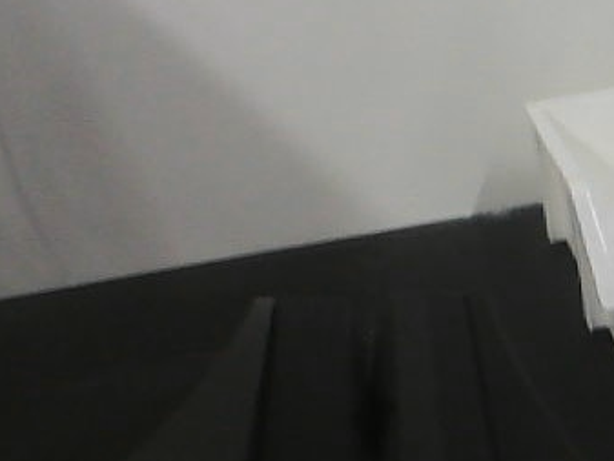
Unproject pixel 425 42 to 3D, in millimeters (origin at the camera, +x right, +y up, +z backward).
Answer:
(99, 157, -746)

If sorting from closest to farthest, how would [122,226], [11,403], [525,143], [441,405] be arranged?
[441,405] < [11,403] < [525,143] < [122,226]

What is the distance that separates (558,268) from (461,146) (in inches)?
5.98

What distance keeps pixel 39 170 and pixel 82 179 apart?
0.038m

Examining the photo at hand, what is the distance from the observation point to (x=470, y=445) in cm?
8.6

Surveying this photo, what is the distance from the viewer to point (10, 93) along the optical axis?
0.792m

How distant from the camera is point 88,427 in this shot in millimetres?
643

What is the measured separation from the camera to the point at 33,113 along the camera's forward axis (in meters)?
0.798

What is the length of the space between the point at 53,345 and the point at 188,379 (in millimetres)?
151

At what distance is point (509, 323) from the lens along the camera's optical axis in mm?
631

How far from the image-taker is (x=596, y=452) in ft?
1.631

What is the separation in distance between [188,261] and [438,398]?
764 mm

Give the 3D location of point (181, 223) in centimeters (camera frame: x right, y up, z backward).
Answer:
(-11.3, 0.7, -83.2)

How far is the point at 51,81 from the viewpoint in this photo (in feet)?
2.576

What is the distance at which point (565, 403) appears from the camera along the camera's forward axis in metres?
0.540

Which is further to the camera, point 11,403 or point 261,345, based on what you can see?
point 11,403

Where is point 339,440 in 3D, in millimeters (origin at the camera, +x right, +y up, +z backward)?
(3, -20, -89)

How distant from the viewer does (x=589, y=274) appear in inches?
22.33

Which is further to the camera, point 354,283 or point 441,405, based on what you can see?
point 354,283

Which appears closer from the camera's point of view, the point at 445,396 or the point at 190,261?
the point at 445,396

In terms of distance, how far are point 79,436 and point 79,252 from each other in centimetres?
25.0

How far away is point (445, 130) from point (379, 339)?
2.260 feet

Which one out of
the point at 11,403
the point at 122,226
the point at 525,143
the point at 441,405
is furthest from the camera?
the point at 122,226
